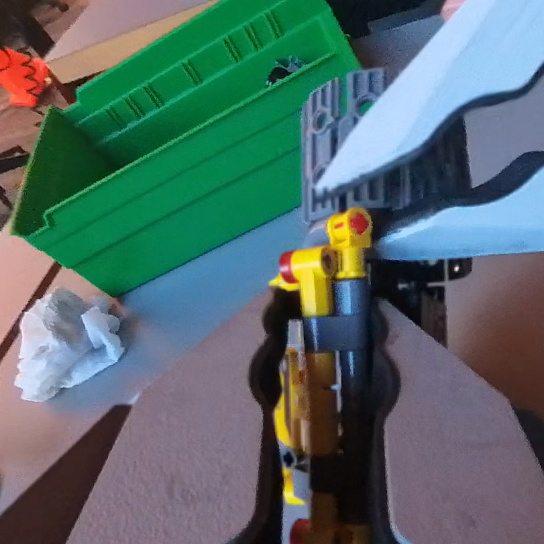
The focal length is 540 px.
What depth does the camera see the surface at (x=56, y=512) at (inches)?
2.9in

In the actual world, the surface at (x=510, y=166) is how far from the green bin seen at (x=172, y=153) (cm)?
31.4cm

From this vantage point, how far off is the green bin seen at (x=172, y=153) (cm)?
41.3cm

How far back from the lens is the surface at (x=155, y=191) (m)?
0.432m

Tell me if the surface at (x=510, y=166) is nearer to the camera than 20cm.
yep

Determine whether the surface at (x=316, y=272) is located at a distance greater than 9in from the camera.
nope

